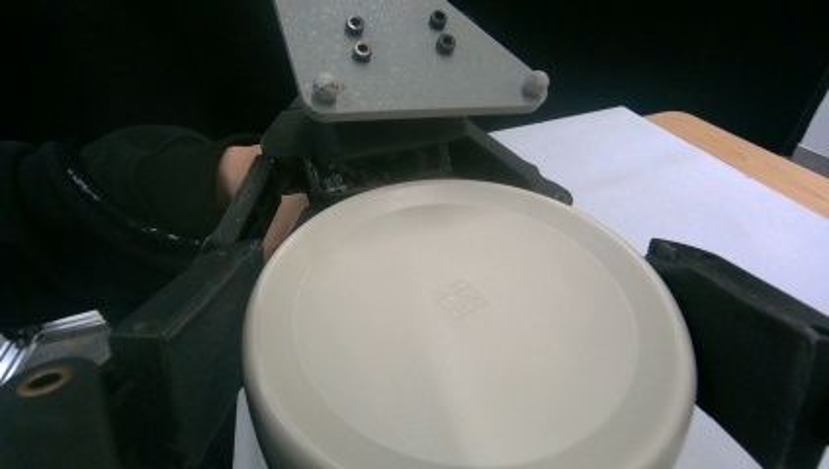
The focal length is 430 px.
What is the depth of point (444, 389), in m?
0.064
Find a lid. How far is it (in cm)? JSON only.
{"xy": [468, 341], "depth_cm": 7.0}
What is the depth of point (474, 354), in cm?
6.8
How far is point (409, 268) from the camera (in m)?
0.081
